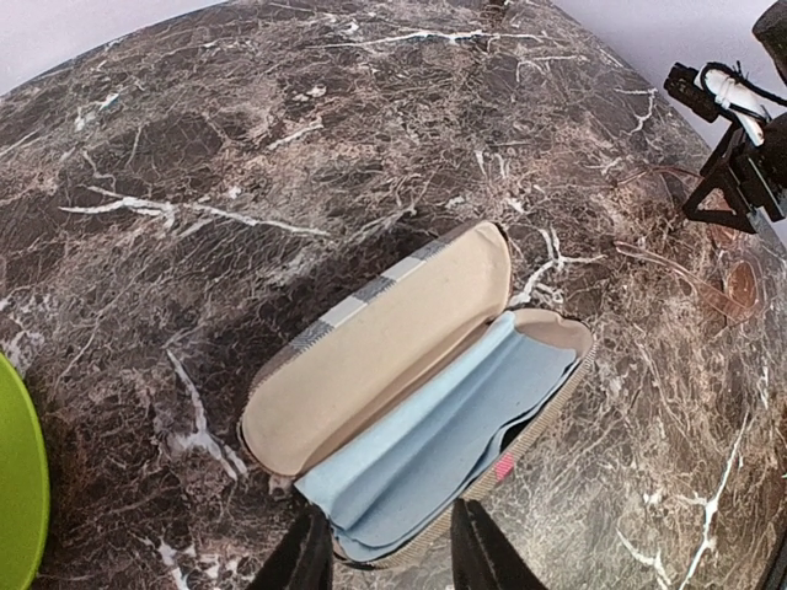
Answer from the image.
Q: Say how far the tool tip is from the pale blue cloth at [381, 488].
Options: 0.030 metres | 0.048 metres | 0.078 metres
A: 0.078 metres
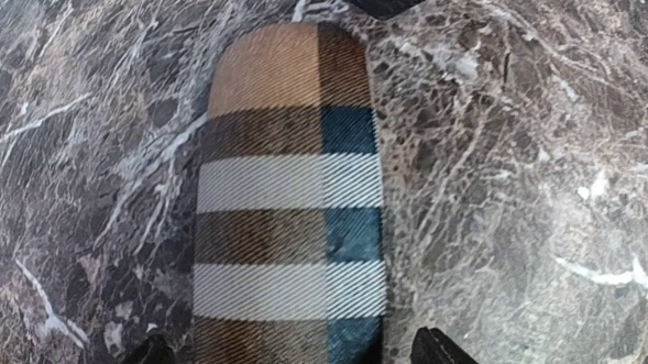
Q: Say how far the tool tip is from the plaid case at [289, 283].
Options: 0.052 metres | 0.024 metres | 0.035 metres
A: 0.024 metres
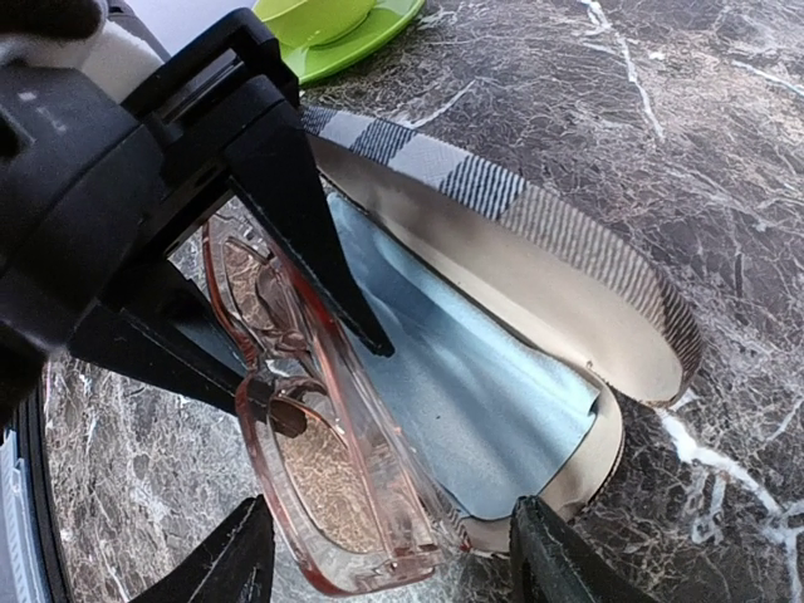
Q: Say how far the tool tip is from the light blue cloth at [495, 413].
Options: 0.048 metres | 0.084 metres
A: 0.048 metres
